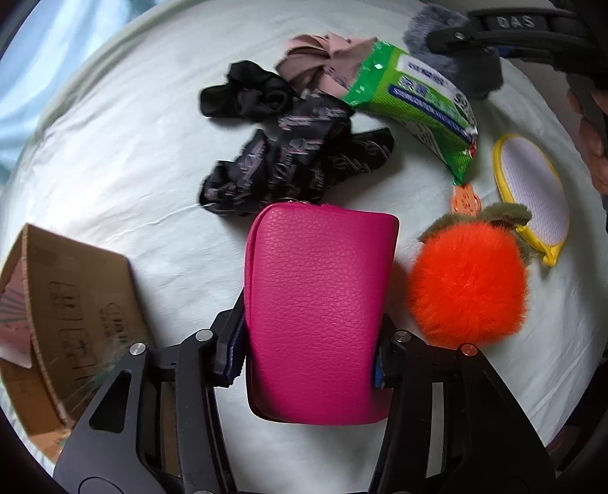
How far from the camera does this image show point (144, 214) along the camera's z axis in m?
0.143

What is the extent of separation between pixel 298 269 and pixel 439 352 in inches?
2.46

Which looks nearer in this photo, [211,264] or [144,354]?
[144,354]

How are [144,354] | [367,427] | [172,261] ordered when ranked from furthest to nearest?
[172,261] → [367,427] → [144,354]

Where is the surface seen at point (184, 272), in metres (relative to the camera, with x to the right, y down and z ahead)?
(-0.075, 0.020, 0.132)

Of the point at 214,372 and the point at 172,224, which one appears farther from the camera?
the point at 172,224

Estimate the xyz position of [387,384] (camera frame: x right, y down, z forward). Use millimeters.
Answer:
(28, 49, 65)

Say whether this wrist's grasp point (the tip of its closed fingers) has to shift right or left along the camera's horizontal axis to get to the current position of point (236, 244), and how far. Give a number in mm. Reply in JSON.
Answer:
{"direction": "left", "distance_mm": 40}

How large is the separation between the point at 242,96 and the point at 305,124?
0.064 m

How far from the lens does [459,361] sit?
6.0 cm

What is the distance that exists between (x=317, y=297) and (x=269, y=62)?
0.710ft

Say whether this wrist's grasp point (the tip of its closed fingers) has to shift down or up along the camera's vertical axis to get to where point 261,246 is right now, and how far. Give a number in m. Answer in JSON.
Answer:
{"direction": "up", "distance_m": 0.033}

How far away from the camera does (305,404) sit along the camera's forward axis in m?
0.070

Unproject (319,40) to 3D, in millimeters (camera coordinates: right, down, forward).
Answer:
(12, -152, 128)

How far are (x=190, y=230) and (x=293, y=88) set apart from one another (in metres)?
0.121

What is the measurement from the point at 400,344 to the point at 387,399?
27 mm

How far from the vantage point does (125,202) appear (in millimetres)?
148

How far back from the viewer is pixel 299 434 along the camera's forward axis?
0.104 meters

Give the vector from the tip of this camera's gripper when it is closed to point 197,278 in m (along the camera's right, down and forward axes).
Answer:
(-0.065, -0.011, 0.000)

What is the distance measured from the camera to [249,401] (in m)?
0.076

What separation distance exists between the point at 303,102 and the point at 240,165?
0.053 metres

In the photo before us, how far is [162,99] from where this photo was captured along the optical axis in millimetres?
175

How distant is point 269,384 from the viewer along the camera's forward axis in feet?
0.241

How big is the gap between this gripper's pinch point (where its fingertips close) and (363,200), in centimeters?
7.0

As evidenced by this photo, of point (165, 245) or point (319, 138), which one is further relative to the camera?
point (165, 245)

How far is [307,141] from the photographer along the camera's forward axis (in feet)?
0.363

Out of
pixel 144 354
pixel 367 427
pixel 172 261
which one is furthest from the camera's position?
pixel 172 261
